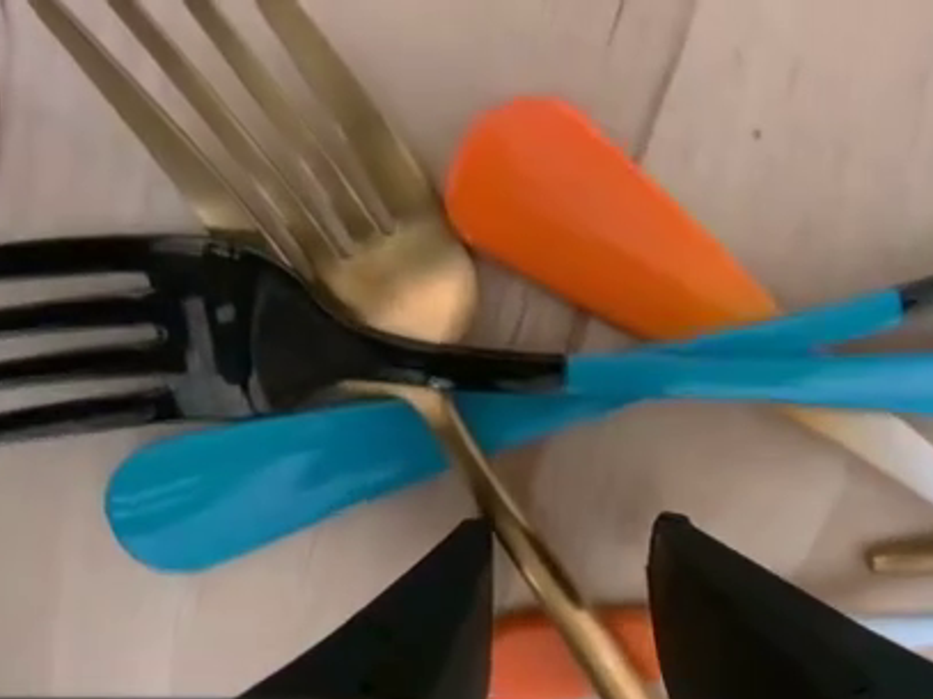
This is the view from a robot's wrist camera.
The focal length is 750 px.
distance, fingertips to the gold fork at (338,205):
6 cm
